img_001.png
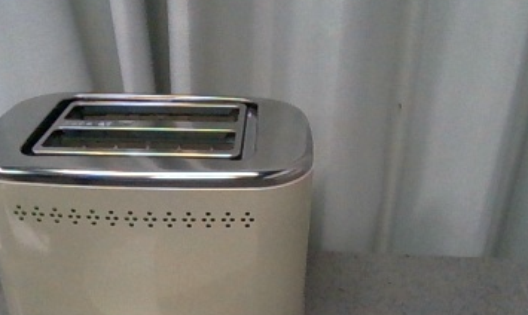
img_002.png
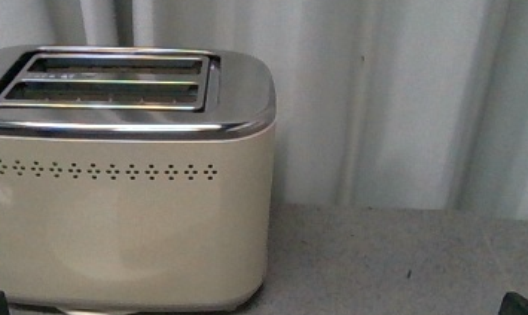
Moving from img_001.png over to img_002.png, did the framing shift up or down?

Down.

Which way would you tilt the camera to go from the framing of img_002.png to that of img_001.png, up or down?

Up.

